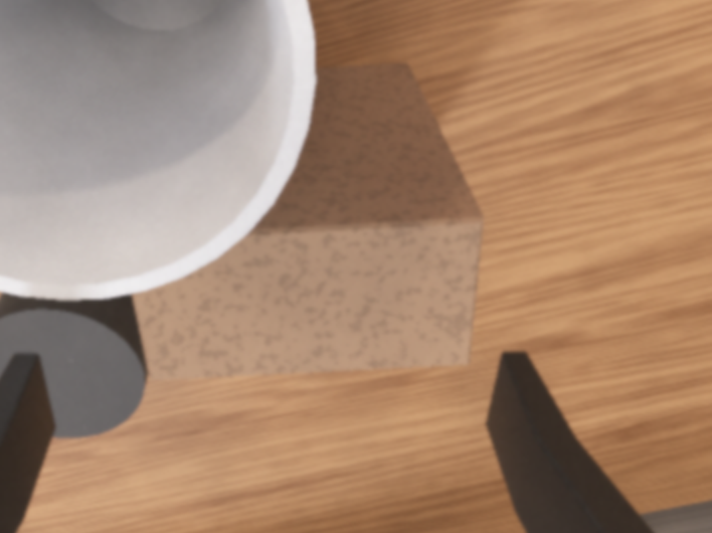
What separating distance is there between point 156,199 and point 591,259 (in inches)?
7.30

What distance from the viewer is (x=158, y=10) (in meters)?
0.193

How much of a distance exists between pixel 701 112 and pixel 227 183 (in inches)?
7.15

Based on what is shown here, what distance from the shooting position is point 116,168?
14.2cm

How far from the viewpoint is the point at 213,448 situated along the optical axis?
30.9cm

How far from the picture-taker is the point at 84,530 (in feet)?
1.098

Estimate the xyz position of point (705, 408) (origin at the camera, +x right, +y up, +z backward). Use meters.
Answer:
(0.147, -0.059, -0.320)

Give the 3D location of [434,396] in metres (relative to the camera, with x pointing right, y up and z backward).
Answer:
(0.032, -0.054, -0.302)

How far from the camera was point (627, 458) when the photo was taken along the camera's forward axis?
0.335 m

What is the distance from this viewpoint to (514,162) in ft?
0.787

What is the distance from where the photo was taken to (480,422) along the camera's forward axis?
31.3cm

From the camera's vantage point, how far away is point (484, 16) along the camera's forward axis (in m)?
0.209
